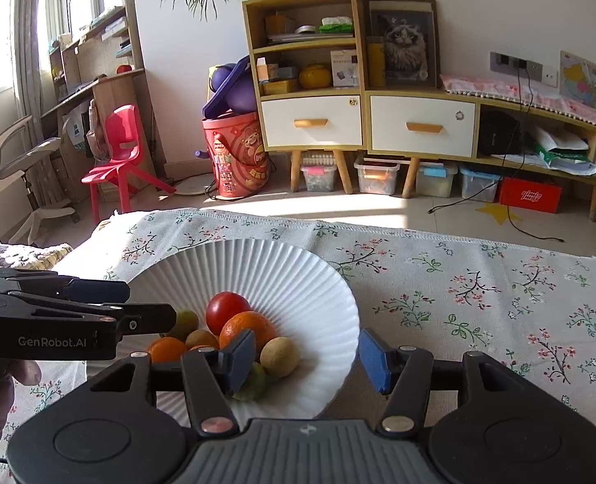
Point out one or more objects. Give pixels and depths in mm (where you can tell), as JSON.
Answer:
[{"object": "red tomato", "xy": [227, 310], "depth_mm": 226}, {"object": "white ribbed plate", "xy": [292, 281], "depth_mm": 256}, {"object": "red chair", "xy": [122, 157]}, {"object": "brown kiwi", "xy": [280, 356], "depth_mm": 182}, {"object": "floral cloth", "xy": [494, 296], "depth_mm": 247}]

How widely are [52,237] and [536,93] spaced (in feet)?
7.777

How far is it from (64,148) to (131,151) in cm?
72.4

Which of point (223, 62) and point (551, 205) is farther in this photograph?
point (223, 62)

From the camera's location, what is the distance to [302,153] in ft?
3.822

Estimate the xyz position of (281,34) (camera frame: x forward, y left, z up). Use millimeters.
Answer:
(947, 68, 771)

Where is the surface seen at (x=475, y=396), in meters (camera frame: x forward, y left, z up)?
(0.057, -0.042, -0.036)

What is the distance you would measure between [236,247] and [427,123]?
34.94 inches

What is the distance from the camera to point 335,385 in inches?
6.22

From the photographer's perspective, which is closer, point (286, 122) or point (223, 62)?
point (286, 122)

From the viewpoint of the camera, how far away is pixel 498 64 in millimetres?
887

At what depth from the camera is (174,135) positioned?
5.078 feet

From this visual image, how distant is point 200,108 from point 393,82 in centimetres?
94.6

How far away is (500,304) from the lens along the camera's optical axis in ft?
0.783

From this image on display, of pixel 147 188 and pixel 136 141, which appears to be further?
pixel 147 188

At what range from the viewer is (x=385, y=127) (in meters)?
0.966

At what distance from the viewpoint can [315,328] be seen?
215mm

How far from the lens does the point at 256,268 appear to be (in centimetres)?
27.5
